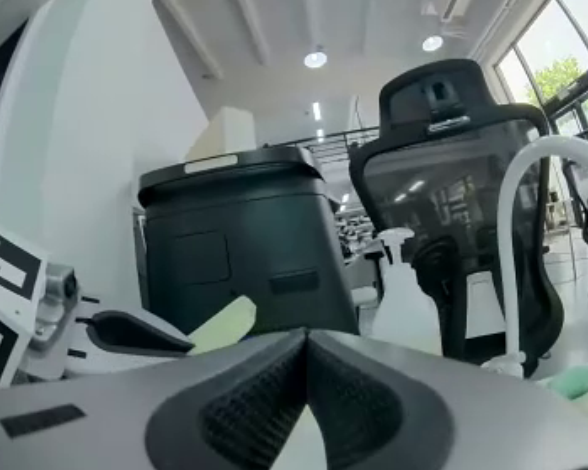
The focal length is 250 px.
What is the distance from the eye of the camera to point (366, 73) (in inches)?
223.60

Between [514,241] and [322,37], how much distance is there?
21.300ft

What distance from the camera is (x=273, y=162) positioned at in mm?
577

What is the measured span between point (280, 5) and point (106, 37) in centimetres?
590.9

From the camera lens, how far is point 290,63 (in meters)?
5.583

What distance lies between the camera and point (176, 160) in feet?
8.107

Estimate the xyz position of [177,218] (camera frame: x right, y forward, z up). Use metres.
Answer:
(-0.300, 0.628, 0.039)

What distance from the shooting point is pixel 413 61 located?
17.293ft

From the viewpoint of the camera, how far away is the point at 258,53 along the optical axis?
17.649ft

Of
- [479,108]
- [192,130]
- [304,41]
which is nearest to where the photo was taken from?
[479,108]

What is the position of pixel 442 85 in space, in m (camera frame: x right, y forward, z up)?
(0.346, 0.476, 0.342)

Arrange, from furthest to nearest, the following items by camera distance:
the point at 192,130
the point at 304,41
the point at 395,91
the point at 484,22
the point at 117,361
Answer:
the point at 304,41
the point at 484,22
the point at 192,130
the point at 395,91
the point at 117,361

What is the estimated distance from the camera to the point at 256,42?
200.63 inches

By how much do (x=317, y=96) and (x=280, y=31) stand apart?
194.7cm

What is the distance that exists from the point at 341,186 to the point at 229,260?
564.7 centimetres

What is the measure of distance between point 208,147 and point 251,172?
1.585 meters

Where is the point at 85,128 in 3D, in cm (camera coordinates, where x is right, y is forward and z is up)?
(-44.5, 42.6, 21.0)

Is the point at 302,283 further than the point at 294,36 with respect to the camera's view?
No

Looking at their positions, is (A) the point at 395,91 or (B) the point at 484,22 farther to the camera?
(B) the point at 484,22

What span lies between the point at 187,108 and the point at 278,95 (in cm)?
405.2

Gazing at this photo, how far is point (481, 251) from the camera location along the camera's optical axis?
0.508m

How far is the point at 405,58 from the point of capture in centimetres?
531.8

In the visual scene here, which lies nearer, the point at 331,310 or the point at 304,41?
the point at 331,310
